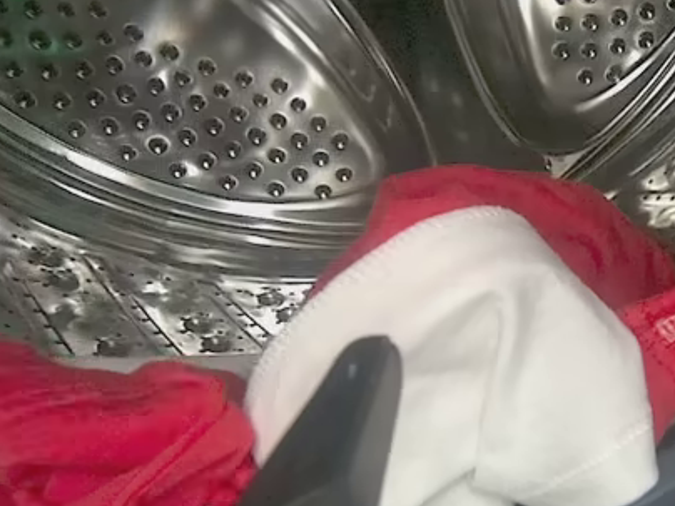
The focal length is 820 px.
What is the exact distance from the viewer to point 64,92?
43.1cm

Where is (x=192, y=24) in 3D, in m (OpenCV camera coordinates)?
(-0.064, -0.106, 0.410)

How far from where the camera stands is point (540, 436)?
147 millimetres

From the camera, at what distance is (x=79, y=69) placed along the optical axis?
1.398 ft

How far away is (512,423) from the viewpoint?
0.147m

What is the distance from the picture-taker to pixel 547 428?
0.482 ft

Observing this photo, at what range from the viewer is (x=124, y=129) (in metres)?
0.434

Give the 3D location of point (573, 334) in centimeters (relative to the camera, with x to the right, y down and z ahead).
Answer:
(4.3, 1.5, 14.7)

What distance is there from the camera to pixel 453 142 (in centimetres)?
40.3

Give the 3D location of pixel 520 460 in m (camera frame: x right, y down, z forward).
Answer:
(0.034, 0.039, 0.150)

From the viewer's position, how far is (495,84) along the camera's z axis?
38.8 centimetres

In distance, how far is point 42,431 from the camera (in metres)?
0.184
